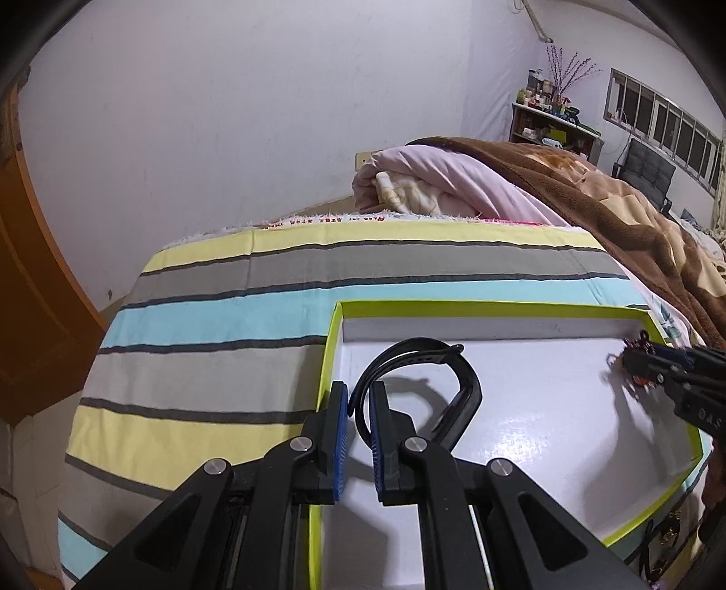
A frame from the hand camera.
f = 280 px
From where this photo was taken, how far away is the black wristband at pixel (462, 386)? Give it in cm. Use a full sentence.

Measured from the camera, the black wristband at pixel (462, 386) is 13.4cm away.

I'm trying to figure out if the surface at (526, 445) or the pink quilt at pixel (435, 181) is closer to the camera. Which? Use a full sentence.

Checking the surface at (526, 445) against the pink quilt at pixel (435, 181), the one with less depth is the surface at (526, 445).

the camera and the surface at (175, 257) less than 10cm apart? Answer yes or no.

No.

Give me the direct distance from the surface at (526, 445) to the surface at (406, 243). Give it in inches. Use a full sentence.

The actual distance between the surface at (526, 445) and the surface at (406, 243) is close to 7.7in.

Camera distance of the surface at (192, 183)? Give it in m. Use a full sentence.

In camera coordinates, the surface at (192, 183) has a depth of 0.816m.

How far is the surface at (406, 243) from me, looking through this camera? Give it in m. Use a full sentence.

The distance from the camera to the surface at (406, 243) is 0.250m.

